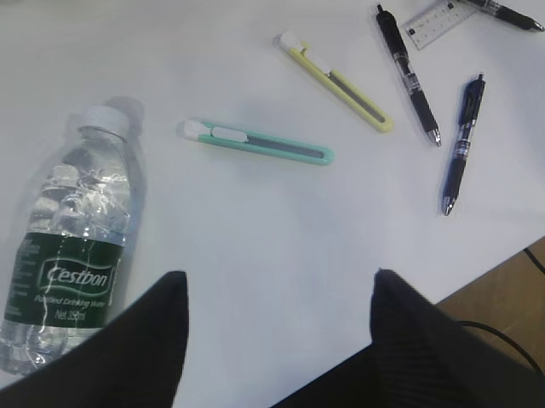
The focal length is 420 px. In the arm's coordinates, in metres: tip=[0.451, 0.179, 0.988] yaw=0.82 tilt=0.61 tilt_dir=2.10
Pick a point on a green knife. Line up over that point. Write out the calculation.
Green knife: at (256, 141)
Going straight down, the gripper lands at: (223, 286)
Error right in the image: about 0.023 m
Error up in the image: about 0.117 m
Image right, in the arm's axes = (cos(yaw), sin(yaw)) = (cos(0.82), sin(0.82)) = (0.682, 0.731)
Image up, in the arm's axes = (-sin(yaw), cos(yaw)) = (-0.731, 0.682)
Move = error right * image right + error up * image up = 0.023 * (0.682, 0.731) + 0.117 * (-0.731, 0.682) = (-0.070, 0.097) m
Goal = tip + move = (0.451, 0.179) + (-0.070, 0.097) = (0.381, 0.276) m
Length of the move = sqrt((-0.070)^2 + 0.097^2) = 0.120 m
Lined up already (within 0.02 m)? 0.120 >= 0.02, so no
